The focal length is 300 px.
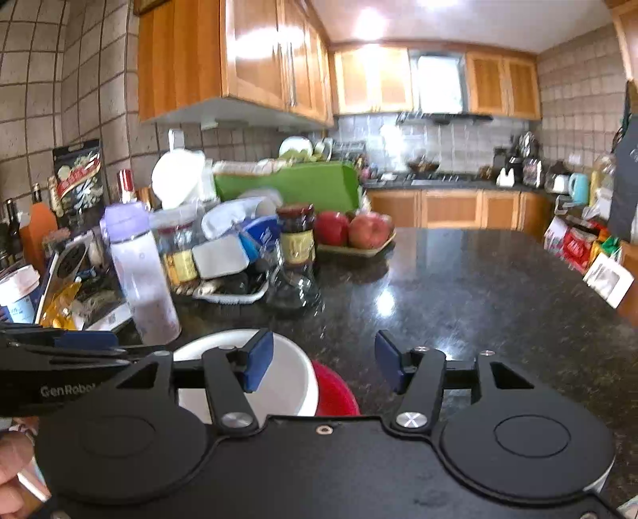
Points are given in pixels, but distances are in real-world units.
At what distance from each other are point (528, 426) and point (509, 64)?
3408mm

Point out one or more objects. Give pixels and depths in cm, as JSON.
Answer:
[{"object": "red bowl", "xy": [337, 393], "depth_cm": 23.9}, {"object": "white bowl", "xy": [291, 371], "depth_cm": 18.2}]

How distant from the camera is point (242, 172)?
0.750 metres

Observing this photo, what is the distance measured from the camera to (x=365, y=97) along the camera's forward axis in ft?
8.333

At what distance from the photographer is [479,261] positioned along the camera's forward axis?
1.771ft

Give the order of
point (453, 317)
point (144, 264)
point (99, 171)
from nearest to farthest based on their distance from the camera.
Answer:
point (144, 264) < point (453, 317) < point (99, 171)

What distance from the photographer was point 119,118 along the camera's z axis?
0.720 meters

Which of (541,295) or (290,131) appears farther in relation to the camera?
(290,131)

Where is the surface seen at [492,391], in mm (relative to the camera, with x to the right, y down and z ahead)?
(42, 32, 62)

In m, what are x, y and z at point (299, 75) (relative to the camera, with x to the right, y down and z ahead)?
(-0.156, -1.091, 1.482)

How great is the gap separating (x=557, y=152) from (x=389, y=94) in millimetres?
1758

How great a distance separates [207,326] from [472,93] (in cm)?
303.9

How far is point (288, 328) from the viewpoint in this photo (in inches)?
15.46

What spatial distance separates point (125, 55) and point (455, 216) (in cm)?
271.0

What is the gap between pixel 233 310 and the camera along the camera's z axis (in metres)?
0.445

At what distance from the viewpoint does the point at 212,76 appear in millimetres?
697

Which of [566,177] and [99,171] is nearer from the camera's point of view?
[99,171]

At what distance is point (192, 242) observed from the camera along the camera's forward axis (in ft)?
1.569
